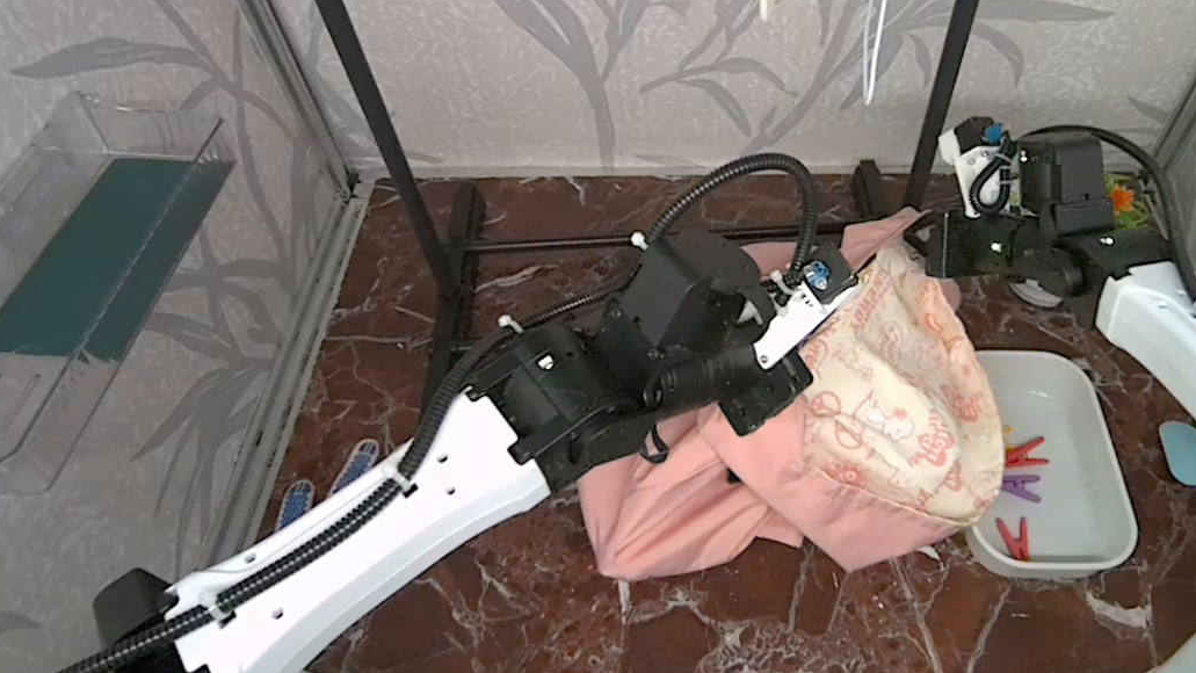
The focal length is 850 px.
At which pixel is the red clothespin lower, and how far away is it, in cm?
(1015, 544), 87.9 cm
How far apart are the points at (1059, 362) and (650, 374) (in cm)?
63.2
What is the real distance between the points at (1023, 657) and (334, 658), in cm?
66.5
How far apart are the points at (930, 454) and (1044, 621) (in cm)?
23.9
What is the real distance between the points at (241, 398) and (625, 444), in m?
0.750
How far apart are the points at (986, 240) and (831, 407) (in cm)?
20.5
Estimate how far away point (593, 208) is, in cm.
119.9
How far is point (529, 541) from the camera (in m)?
0.895
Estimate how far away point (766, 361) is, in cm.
58.8
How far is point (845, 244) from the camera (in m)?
0.851
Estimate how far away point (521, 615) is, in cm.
85.0
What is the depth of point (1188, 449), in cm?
95.5
